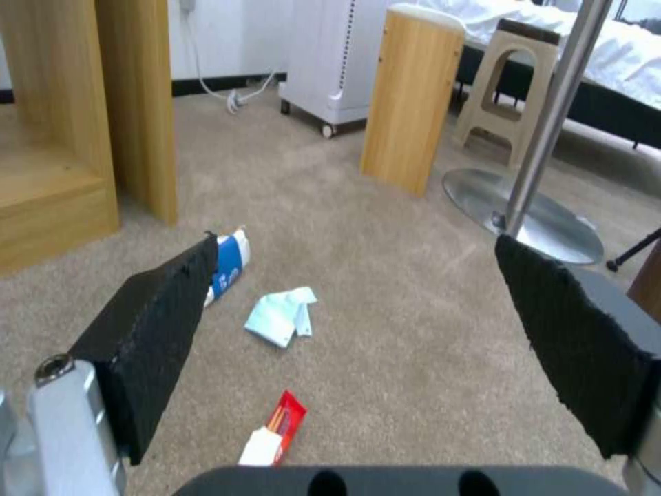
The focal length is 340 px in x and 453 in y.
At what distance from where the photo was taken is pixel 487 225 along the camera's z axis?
100.5 cm

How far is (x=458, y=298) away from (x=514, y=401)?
20.9cm

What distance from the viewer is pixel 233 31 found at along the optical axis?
1.494 metres

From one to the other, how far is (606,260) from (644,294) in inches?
10.64

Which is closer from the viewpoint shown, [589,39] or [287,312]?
[287,312]

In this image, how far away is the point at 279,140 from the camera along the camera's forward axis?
121.4cm

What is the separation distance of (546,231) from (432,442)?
82.9 centimetres

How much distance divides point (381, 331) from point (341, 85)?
85.6 cm

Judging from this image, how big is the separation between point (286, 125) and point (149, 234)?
29.92 inches

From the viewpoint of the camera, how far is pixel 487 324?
679 millimetres

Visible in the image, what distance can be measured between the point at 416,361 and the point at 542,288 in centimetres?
50.0

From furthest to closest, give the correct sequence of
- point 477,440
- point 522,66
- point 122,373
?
point 522,66 > point 477,440 > point 122,373

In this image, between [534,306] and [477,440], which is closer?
[534,306]

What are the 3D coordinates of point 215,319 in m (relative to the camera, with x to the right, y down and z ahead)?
(-0.196, 0.094, 0.570)

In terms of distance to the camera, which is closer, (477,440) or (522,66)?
(477,440)

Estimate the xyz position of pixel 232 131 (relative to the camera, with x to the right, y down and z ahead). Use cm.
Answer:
(-35.1, -30.8, 119.4)

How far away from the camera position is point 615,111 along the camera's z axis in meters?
1.704

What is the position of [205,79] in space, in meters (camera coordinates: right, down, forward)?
(-0.547, -0.547, 1.457)

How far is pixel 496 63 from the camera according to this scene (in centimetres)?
152.5

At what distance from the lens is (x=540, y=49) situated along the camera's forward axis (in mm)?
1427

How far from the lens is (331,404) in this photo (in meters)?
0.487

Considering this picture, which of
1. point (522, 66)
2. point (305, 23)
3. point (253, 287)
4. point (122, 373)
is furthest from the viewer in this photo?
point (522, 66)

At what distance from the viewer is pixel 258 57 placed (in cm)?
165.5
